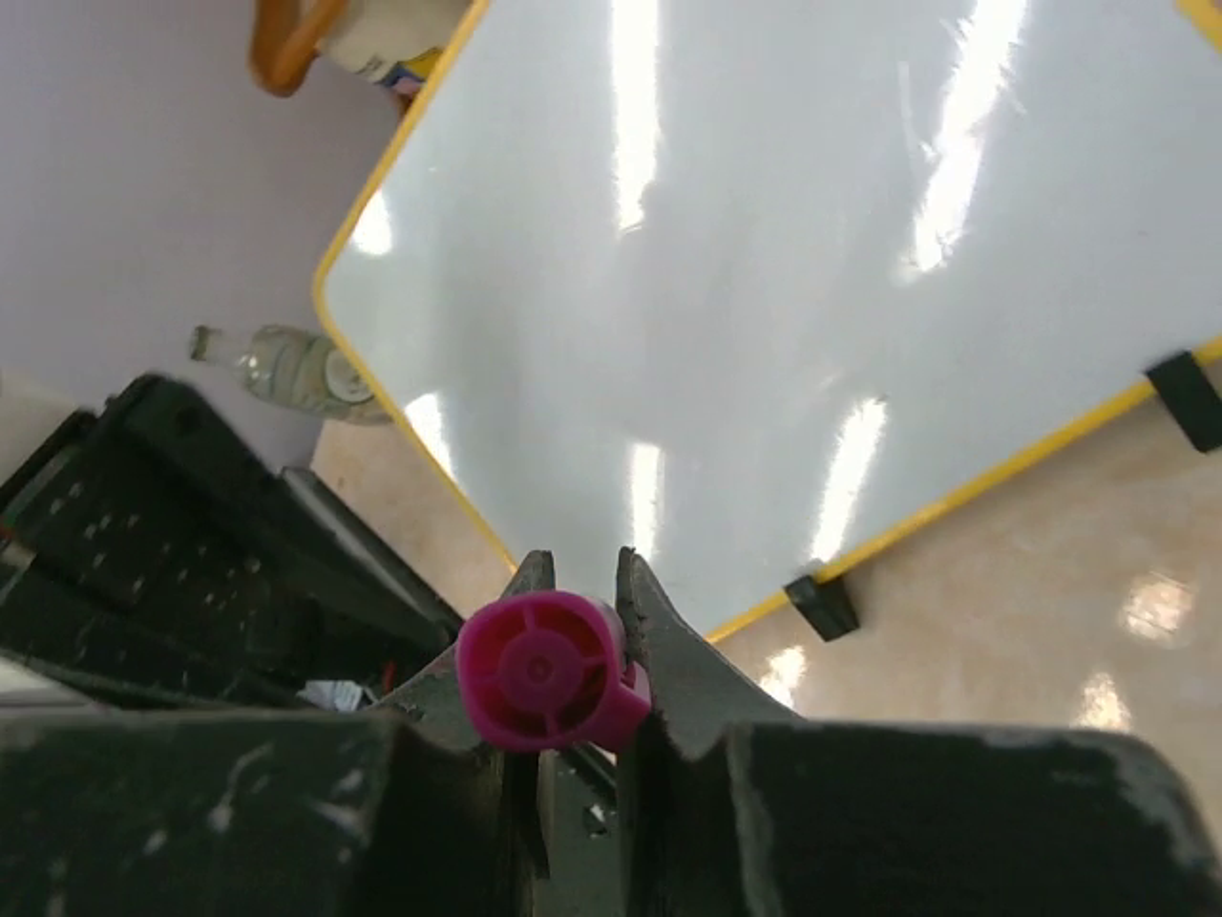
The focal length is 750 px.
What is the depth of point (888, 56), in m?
0.243
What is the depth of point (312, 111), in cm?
71.8
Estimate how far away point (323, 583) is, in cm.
25.1
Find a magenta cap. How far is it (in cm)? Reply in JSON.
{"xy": [545, 682], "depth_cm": 7.1}
